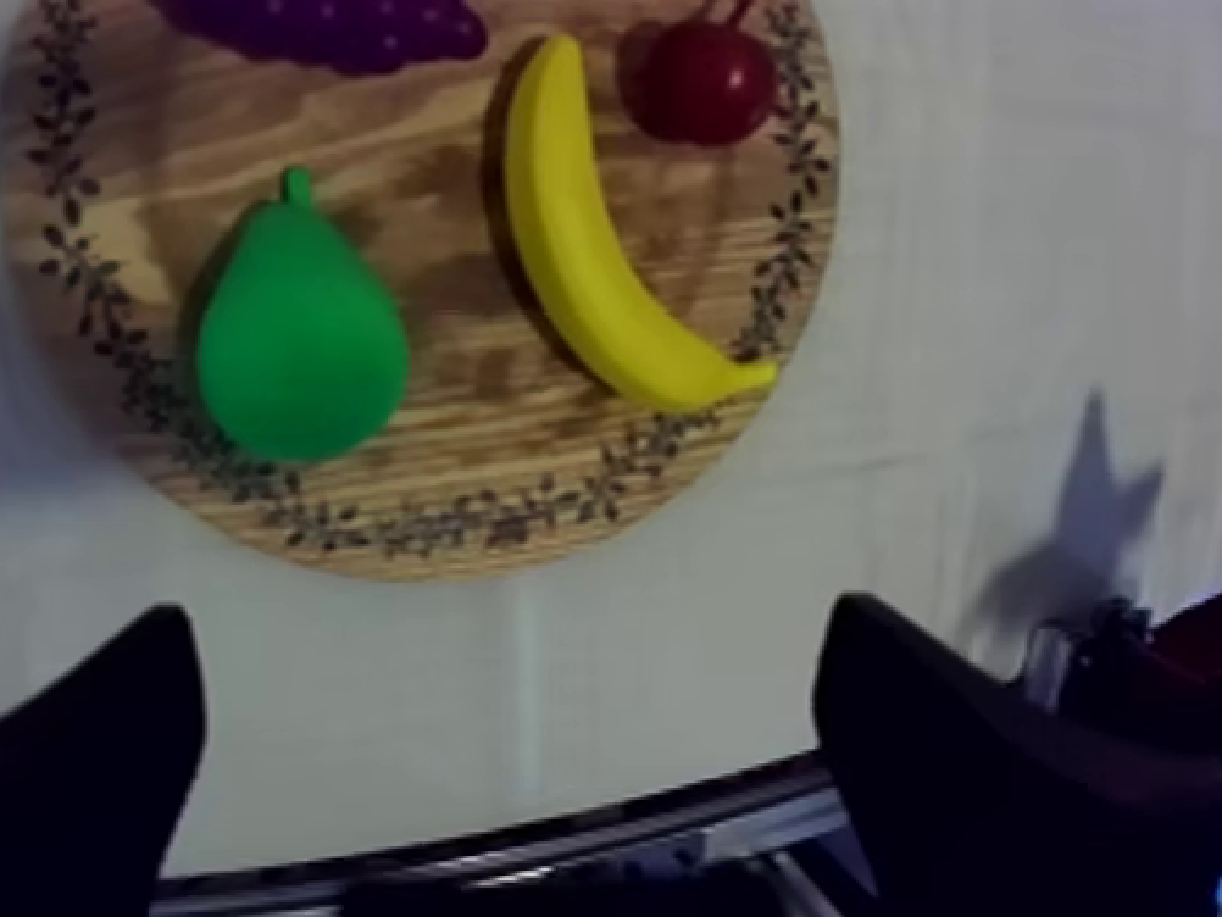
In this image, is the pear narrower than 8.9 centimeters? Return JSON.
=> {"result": true}
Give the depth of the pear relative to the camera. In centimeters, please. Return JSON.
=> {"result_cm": 29.9}
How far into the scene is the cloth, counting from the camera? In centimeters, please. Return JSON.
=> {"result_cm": 48.6}
